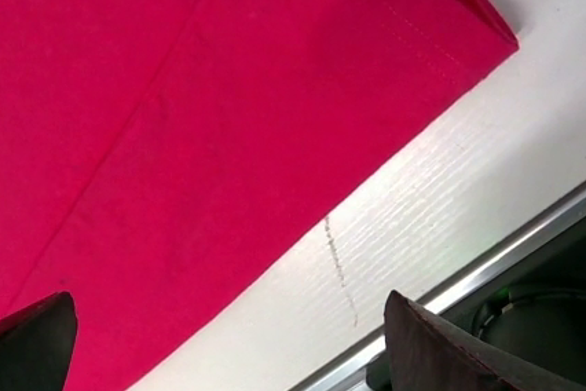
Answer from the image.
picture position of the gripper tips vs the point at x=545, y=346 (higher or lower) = higher
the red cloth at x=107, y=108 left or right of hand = left
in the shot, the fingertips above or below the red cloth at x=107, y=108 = below
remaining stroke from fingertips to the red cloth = 12.7 cm
